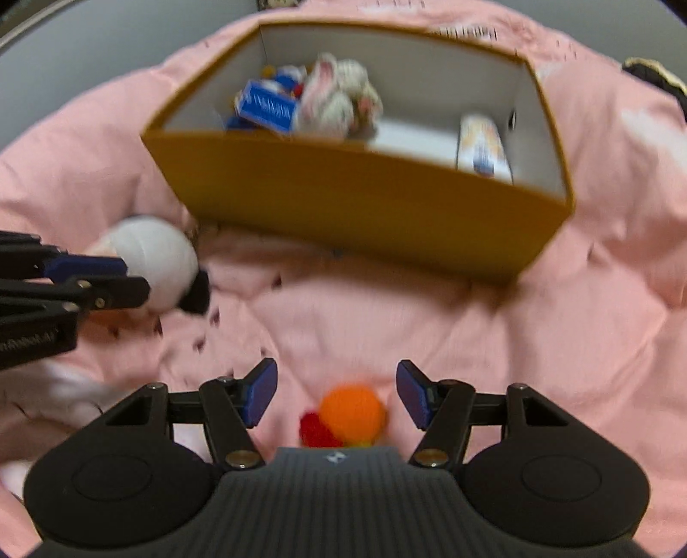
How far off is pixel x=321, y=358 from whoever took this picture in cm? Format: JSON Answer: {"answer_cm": 22.5}
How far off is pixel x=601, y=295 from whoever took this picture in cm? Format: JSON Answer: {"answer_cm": 16.2}
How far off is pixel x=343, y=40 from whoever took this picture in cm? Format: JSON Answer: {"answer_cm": 26.8}
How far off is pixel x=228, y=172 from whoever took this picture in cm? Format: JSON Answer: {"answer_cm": 20.5}
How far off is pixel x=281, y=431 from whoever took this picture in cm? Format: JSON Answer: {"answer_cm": 19.8}
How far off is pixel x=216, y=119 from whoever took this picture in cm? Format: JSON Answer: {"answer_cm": 26.5}
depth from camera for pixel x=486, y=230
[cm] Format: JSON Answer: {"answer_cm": 18.8}
